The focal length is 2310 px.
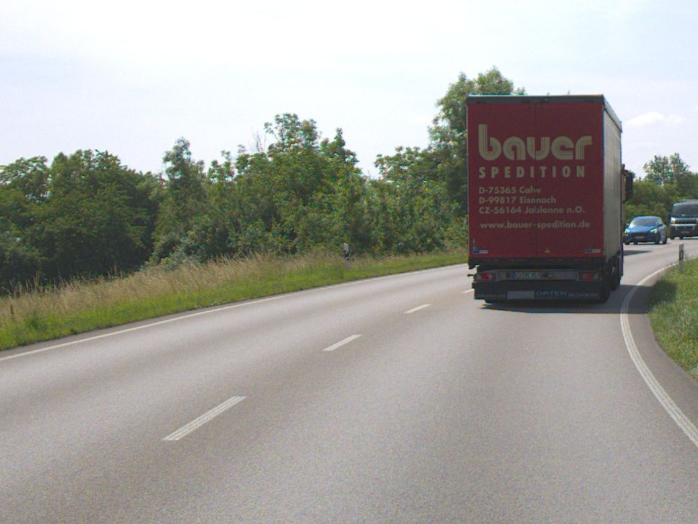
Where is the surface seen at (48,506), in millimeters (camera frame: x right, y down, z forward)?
(-1633, 1320, 12629)

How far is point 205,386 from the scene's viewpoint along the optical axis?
22027mm

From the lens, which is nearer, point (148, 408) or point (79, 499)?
point (79, 499)

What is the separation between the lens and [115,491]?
13.4 m

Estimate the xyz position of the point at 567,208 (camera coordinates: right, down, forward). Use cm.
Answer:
(397, -97, 4185)

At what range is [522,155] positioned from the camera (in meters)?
41.9

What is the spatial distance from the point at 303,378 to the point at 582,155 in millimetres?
19364

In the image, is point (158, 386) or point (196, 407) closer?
point (196, 407)

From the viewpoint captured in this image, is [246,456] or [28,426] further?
[28,426]

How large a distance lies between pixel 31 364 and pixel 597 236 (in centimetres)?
1774

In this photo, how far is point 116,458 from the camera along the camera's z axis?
50.2 feet

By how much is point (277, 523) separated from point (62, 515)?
1.16 metres

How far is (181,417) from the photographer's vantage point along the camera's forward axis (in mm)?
18496

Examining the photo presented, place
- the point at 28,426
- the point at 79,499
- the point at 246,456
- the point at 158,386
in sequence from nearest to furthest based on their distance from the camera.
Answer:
the point at 79,499
the point at 246,456
the point at 28,426
the point at 158,386

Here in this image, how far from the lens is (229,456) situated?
50.2 ft

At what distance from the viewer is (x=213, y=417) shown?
18508mm

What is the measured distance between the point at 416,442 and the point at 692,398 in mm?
4845

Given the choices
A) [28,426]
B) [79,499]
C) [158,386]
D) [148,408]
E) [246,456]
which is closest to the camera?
[79,499]

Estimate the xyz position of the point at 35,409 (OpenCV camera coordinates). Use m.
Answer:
(-2.62, 1.23, 19.45)

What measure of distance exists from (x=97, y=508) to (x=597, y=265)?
29997 mm

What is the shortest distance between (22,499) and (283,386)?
29.4 feet

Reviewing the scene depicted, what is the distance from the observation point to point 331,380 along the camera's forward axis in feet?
75.6

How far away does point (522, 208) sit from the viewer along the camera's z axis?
41.9 metres
